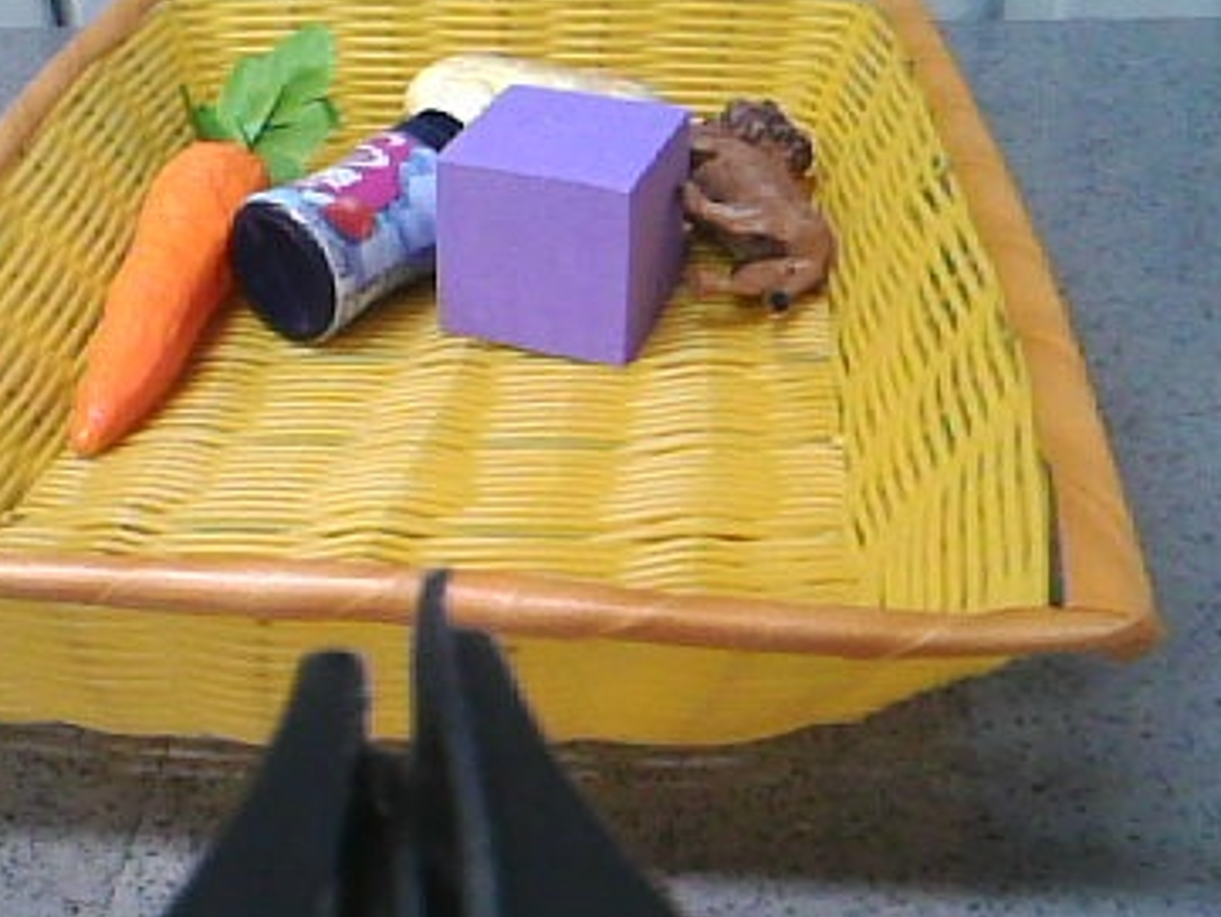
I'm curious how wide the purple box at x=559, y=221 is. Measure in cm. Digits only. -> 7.7
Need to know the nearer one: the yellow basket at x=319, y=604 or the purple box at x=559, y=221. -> yellow basket
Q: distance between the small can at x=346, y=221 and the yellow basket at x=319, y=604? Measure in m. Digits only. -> 0.216
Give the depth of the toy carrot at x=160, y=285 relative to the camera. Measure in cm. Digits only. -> 49.2
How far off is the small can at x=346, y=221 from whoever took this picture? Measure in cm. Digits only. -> 49.5
